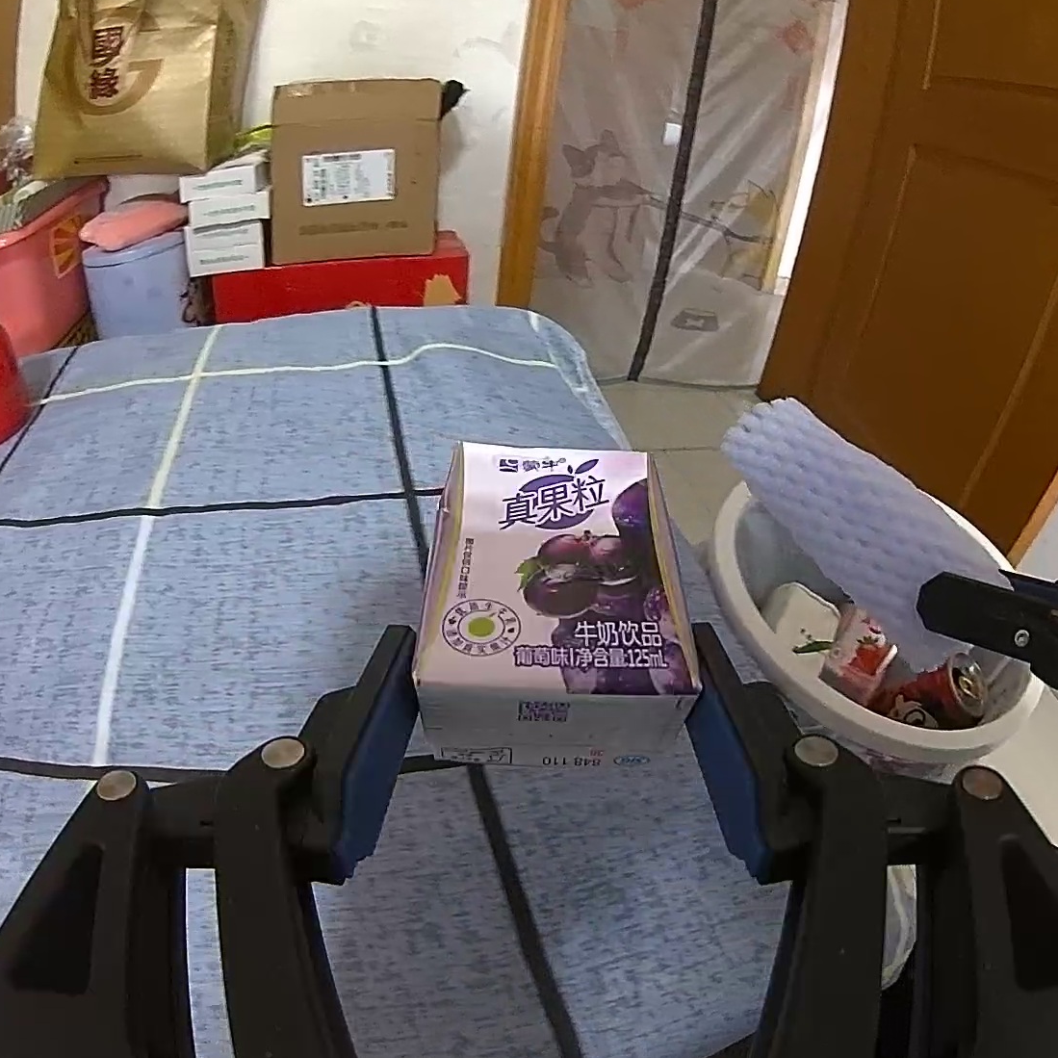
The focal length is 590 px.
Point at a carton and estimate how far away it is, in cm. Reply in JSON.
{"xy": [555, 653], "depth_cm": 10.3}
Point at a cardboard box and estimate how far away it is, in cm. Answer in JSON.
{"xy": [352, 149], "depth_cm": 69.2}
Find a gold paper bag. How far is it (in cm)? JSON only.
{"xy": [143, 84], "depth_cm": 48.9}
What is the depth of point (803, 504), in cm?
18.5
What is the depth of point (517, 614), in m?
0.108
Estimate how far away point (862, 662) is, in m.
0.374
